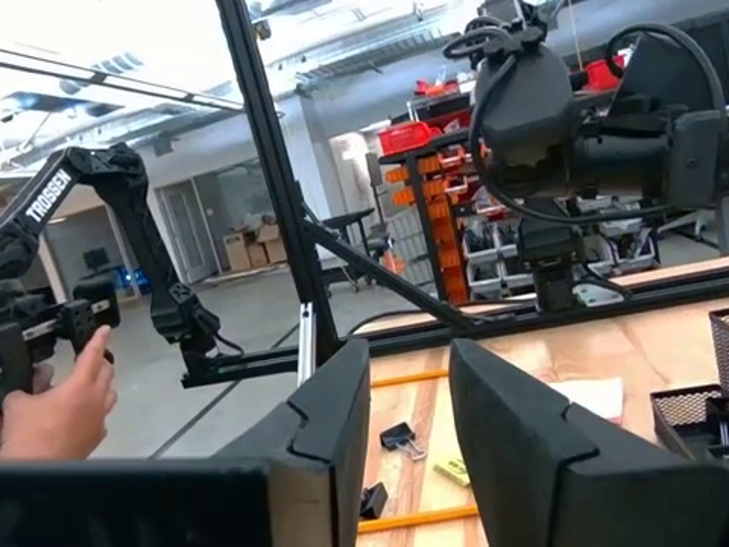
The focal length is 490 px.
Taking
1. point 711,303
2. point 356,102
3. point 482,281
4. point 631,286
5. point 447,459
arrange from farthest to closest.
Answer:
1. point 356,102
2. point 482,281
3. point 631,286
4. point 711,303
5. point 447,459

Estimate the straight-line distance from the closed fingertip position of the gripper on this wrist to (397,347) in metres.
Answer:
0.66

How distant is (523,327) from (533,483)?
68.5 centimetres

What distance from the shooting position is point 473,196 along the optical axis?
2431 mm

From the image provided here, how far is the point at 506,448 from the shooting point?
73 millimetres

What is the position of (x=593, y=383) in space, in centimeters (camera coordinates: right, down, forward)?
(24.0, 11.6, 51.5)

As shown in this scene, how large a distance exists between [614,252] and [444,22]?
3.41 metres

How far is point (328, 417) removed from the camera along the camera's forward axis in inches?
2.72

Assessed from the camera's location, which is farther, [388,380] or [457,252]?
[457,252]

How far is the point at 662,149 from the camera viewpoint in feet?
1.09

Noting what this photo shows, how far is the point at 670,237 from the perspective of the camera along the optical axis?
3704mm

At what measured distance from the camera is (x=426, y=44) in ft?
15.71

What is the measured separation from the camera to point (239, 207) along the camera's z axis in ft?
16.43

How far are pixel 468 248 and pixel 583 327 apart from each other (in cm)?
178.4

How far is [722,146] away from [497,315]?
48.4 cm

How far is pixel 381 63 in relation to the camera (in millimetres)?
4858

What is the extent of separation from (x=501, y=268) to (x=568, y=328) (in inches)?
65.25

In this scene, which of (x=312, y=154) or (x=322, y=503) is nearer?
(x=322, y=503)

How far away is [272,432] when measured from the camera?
0.07 meters

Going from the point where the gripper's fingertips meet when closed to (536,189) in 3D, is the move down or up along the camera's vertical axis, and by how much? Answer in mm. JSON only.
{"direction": "up", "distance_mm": 84}

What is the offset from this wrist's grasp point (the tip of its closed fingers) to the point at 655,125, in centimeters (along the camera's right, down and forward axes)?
(19.1, -12.1, 22.8)

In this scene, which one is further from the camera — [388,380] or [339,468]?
[388,380]

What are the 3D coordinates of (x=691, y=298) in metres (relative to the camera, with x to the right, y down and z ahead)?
(0.440, 0.034, 0.659)

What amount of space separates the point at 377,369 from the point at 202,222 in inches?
183.89

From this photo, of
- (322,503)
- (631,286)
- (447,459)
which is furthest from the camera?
(631,286)

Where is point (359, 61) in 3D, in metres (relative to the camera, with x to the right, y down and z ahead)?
(-0.055, -2.098, 4.849)

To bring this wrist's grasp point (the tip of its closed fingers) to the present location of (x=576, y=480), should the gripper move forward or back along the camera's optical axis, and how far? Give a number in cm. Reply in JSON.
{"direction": "back", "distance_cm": 5.4}
